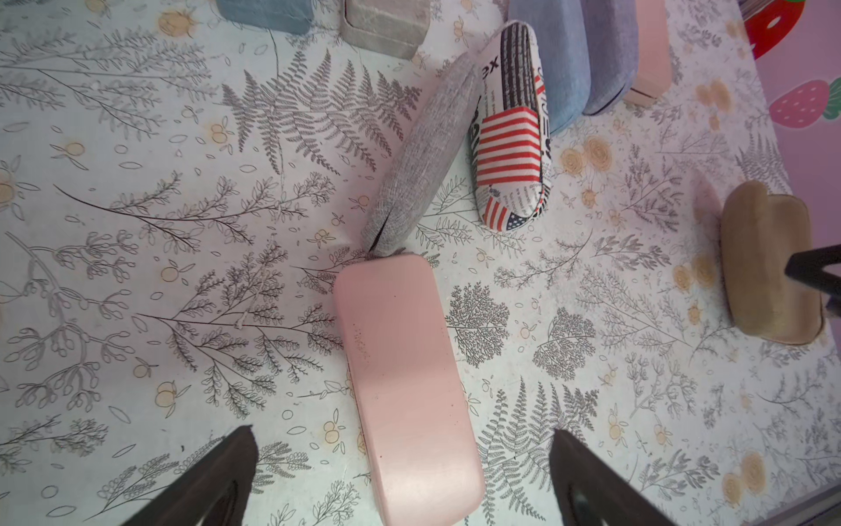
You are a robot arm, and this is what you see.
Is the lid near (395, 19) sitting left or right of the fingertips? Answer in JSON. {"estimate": "left"}
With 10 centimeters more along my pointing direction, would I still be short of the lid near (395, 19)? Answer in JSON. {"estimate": true}
